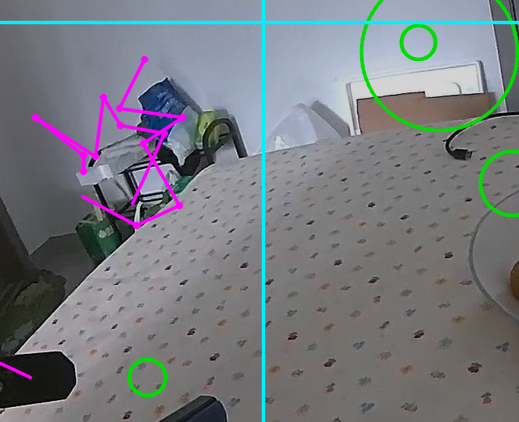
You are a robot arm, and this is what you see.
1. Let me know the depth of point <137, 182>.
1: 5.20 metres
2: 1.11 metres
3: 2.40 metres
3
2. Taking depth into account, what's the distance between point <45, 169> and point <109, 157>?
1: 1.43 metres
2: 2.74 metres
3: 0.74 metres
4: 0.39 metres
3
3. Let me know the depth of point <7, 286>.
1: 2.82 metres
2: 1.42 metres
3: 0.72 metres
1
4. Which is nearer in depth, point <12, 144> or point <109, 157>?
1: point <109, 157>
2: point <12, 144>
1
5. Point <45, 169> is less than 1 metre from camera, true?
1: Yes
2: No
2
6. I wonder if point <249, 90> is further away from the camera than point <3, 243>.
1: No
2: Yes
1
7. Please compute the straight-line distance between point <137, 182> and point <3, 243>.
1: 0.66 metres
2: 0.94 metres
2
